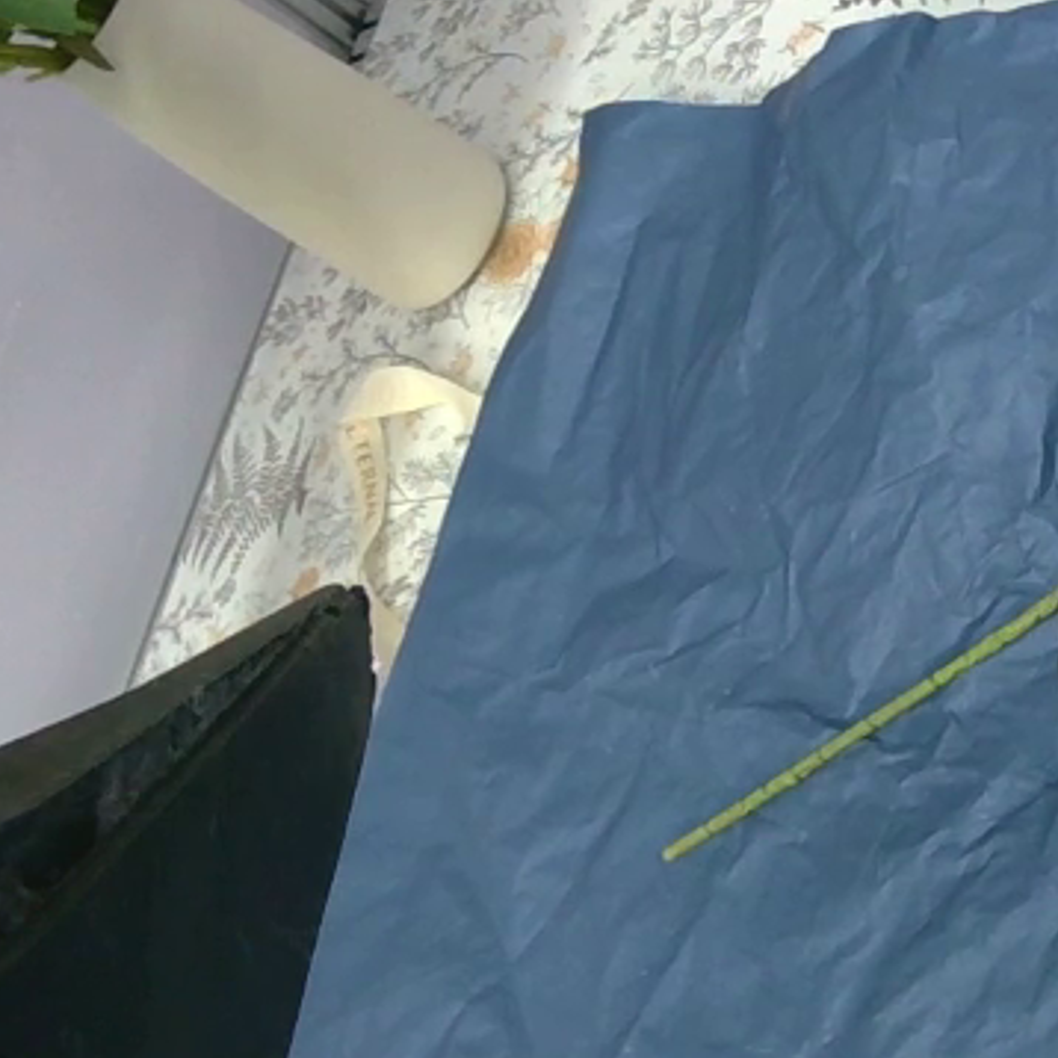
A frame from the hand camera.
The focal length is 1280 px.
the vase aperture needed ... 3.4 inches.
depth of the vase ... 23.9 inches.
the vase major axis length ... 8.1 inches.
